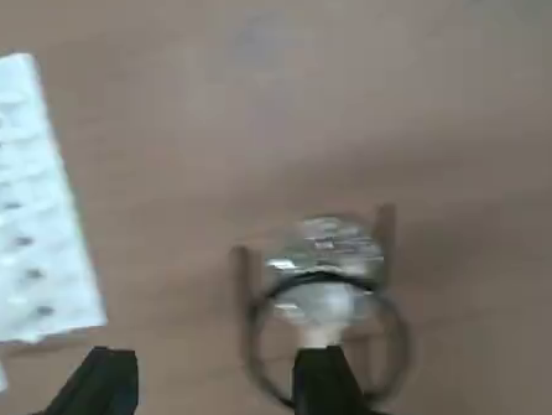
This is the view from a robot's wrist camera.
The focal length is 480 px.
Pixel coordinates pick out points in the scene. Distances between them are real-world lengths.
The spot at [197, 260] and the spot at [332, 170] are 4.9 inches apart.
From the camera's viewpoint, the closer of the spot at [400, 139] and the spot at [6, 361] is the spot at [400, 139].
Measured from the camera, the spot at [171, 159] is 14.0 inches away.
The distance from the camera to the spot at [456, 206] is 13.6 inches.
Relative to the camera, the spot at [332, 135] sits at a depth of 13.5 inches.
The estimated depth of the spot at [332, 170] from the camera is 13.7 inches.
